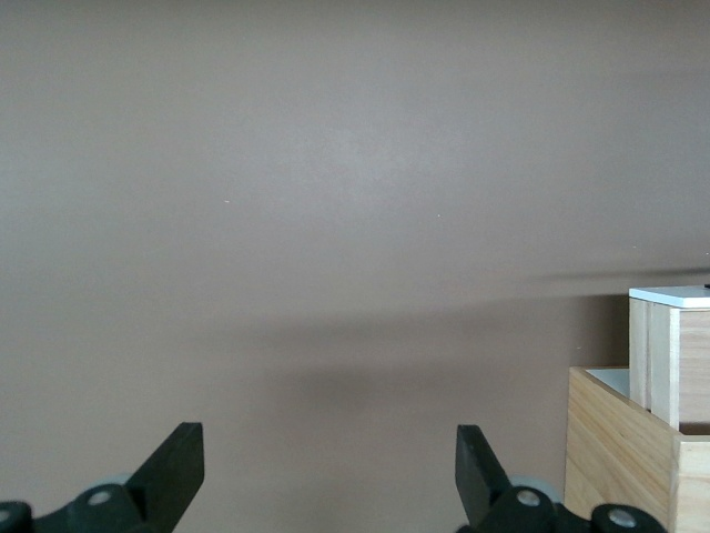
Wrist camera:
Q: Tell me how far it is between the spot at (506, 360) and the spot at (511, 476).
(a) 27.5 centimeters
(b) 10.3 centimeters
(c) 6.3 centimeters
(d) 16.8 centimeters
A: (d) 16.8 centimeters
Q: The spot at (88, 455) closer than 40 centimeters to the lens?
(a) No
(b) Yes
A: (a) No
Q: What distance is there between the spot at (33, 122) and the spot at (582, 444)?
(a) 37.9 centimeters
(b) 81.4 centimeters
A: (b) 81.4 centimeters
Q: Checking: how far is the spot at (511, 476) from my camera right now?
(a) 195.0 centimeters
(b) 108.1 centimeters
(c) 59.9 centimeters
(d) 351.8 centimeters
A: (c) 59.9 centimeters
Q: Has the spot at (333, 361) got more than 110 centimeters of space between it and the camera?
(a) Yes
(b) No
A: (b) No
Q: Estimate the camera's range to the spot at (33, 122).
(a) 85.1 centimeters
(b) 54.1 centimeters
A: (b) 54.1 centimeters
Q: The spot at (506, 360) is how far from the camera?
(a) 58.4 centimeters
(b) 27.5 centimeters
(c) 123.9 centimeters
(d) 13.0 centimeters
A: (a) 58.4 centimeters
